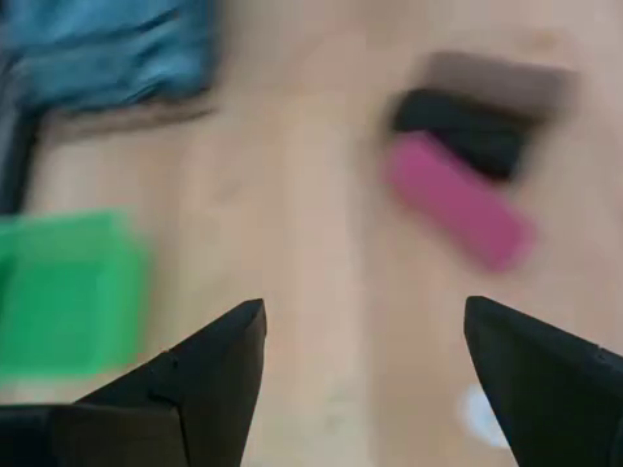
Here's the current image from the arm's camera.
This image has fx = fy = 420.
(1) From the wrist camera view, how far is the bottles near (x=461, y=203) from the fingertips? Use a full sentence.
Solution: The straight-line distance between the gripper tips and the bottles near (x=461, y=203) is 180 mm.
